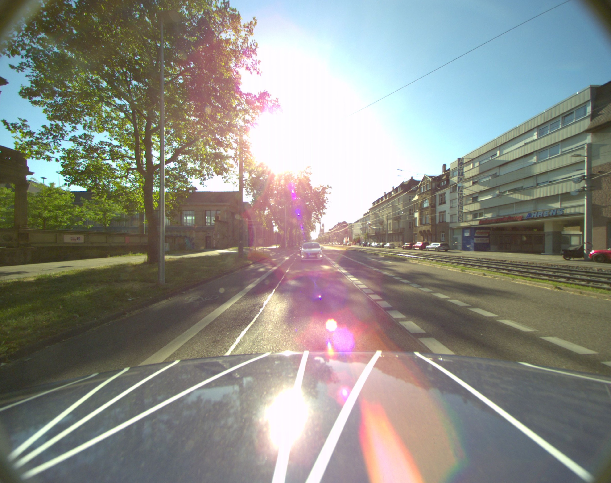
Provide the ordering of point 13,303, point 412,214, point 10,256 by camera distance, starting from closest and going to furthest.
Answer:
point 13,303 < point 10,256 < point 412,214

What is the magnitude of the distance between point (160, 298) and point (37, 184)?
21703 millimetres

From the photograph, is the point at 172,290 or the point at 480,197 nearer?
the point at 172,290

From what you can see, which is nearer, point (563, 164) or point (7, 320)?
point (7, 320)

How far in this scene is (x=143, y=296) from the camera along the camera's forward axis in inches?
241

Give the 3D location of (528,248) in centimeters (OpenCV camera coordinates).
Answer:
(3516, 77, 3394)

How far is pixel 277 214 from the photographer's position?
55.1 m

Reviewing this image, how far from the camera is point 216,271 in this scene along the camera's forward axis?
1092cm

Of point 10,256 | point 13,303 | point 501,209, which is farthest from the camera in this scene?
point 501,209

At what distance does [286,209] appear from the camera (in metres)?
50.4

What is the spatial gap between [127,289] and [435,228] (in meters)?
49.6

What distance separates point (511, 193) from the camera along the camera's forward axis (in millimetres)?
28137

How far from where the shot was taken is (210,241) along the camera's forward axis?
3431 centimetres

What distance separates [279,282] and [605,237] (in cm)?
2964

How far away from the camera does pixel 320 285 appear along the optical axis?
7.97 meters

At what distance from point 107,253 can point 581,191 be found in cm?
3755

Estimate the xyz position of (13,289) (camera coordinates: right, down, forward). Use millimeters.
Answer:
(-8355, 1298, 6118)

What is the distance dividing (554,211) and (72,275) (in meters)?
38.6

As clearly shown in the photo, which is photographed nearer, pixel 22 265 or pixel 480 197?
pixel 22 265

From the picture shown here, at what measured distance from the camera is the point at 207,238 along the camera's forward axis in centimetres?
3436

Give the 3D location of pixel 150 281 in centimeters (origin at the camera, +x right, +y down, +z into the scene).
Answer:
(-566, 135, 777)

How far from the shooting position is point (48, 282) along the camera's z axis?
7.12m

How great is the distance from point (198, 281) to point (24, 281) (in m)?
5.52
